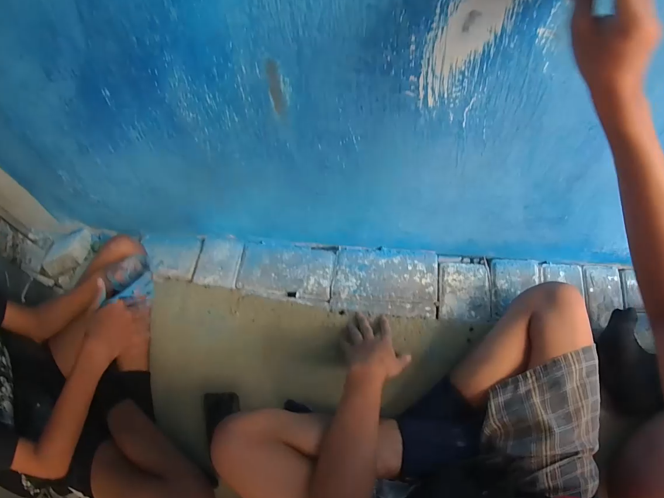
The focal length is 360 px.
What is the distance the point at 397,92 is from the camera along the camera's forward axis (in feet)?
1.264

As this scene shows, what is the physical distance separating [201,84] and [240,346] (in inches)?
18.70

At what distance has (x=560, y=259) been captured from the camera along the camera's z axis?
65.3 centimetres

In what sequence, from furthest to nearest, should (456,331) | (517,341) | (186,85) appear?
1. (456,331)
2. (517,341)
3. (186,85)

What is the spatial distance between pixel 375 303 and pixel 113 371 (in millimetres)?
601

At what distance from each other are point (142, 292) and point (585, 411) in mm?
759

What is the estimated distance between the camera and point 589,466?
1.184ft

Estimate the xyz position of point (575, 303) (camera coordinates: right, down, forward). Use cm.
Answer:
(39.5, 9.4, 48.6)

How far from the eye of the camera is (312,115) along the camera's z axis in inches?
17.61

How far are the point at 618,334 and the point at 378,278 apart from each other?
497mm

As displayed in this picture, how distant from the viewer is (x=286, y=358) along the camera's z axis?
656 millimetres

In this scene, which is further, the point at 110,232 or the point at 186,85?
the point at 110,232

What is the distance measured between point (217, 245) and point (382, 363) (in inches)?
19.46

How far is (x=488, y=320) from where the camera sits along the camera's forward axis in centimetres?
64.2

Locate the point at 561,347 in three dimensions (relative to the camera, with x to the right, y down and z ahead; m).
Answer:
(0.343, 0.155, 0.452)

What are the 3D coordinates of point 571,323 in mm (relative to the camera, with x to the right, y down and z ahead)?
(374, 123, 468)

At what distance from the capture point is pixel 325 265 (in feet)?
2.470

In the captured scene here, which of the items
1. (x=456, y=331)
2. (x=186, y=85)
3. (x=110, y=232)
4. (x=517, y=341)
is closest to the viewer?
(x=186, y=85)

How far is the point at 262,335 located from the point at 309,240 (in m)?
0.227

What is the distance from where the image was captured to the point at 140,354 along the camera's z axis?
2.162ft

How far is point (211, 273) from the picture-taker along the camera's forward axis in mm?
785

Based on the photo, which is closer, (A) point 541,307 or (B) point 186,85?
(B) point 186,85

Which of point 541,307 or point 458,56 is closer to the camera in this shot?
point 458,56
